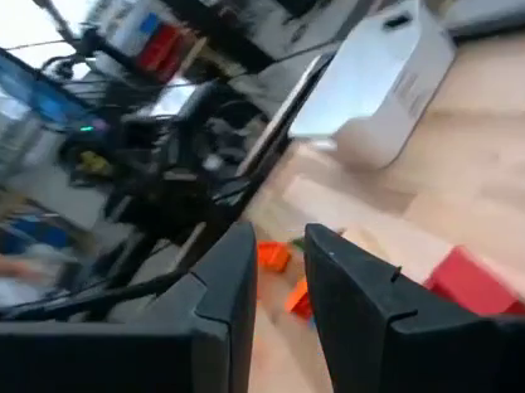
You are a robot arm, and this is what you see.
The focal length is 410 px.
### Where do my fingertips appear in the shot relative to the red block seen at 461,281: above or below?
above

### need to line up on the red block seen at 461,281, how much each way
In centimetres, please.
right 14.0; down 11.5

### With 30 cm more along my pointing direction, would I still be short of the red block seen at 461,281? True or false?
false

